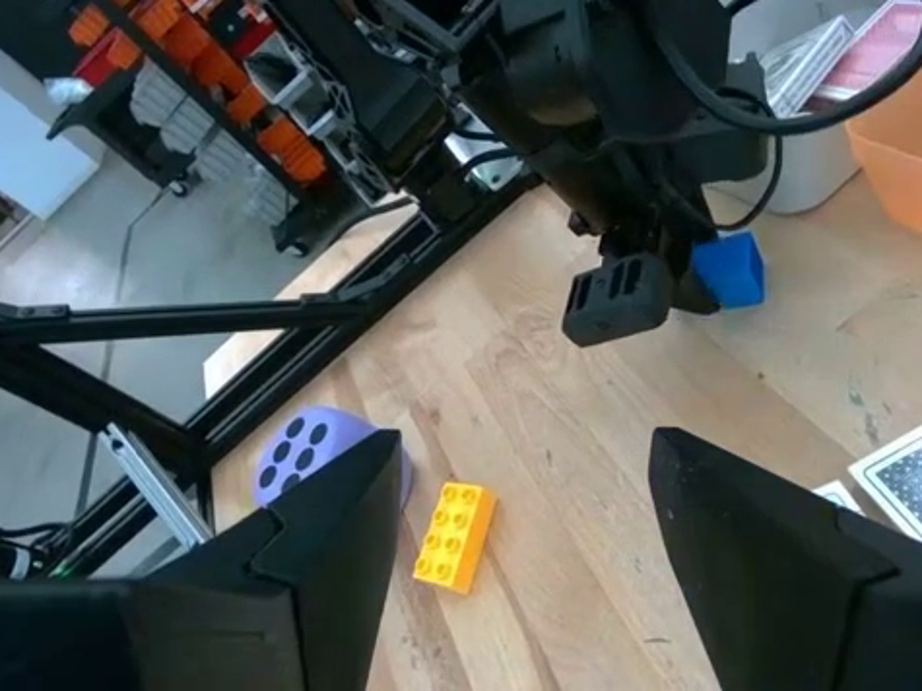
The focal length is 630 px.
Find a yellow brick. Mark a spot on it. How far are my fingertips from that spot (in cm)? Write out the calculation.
Where the fingertips would meet: pixel (525, 452), depth ≈ 10.9 cm
Yellow brick: pixel (447, 563), depth ≈ 37.9 cm
Forward = object depth - fingertip depth = 37.9 - 10.9 = 27.0 cm
Right of the fingertips ≈ -2.0 cm
Down from the fingertips ≈ 11.3 cm
Distance = sqrt(forward^2 + right^2 + down^2) = sqrt(27.0^2 + (-2.0)^2 + 11.3^2) = 29.3 cm
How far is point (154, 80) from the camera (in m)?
2.228
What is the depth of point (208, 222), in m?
3.519
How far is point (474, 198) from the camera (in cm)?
58.2
